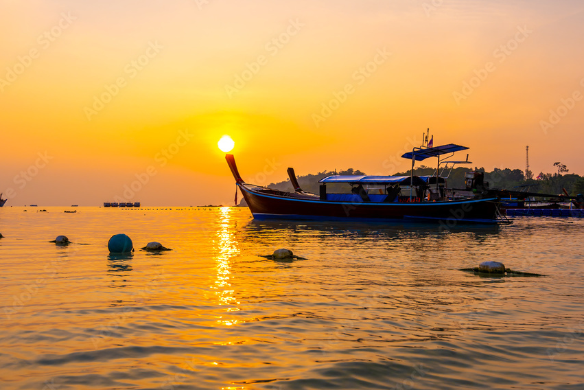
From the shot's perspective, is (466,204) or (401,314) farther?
(466,204)

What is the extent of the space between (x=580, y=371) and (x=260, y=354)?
14.2ft

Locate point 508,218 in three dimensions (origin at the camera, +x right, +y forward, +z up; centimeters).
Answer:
(3423, 7268, -365)

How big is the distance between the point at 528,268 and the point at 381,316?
1012 cm

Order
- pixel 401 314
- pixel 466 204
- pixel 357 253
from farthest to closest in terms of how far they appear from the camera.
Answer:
1. pixel 466 204
2. pixel 357 253
3. pixel 401 314

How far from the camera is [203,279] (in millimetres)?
14719

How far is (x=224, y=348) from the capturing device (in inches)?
279

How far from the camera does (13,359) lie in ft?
21.8

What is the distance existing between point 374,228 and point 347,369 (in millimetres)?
38465

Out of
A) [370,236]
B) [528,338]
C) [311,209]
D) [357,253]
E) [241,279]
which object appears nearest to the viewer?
[528,338]

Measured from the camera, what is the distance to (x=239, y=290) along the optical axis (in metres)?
12.5

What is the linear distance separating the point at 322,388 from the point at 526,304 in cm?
690

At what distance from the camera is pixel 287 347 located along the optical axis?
7.13 meters

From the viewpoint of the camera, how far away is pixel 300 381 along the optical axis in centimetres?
568

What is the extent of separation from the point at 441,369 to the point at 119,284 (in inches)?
390

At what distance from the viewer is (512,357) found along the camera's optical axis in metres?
6.62

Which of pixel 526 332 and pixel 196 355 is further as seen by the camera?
pixel 526 332

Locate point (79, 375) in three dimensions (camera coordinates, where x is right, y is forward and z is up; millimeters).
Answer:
(-2651, 5901, -2265)

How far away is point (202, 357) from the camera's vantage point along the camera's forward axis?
21.8 ft

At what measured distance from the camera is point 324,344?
7.28 m

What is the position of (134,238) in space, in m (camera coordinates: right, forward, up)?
(-11.95, 35.66, -3.31)

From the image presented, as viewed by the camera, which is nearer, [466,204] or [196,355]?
[196,355]

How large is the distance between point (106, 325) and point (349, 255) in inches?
553
